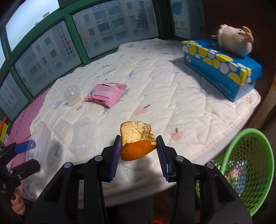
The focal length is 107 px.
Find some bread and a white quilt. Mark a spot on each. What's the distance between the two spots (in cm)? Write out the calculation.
Bread: pixel (136, 143), depth ≈ 10.5 cm
White quilt: pixel (164, 83), depth ≈ 26.9 cm
Offset across the image ≈ 12.8 cm
Depth offset = 26.9 - 10.5 = 16.4 cm
Straight-line distance = √(offset across the image² + depth offset²) = √(12.8² + 16.4²) = 20.8 cm
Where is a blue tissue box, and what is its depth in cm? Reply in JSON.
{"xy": [222, 69], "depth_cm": 15.8}
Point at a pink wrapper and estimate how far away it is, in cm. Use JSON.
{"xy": [106, 94], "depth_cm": 25.8}
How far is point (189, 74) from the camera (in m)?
0.270
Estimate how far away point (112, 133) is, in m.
0.200
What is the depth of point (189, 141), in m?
0.152
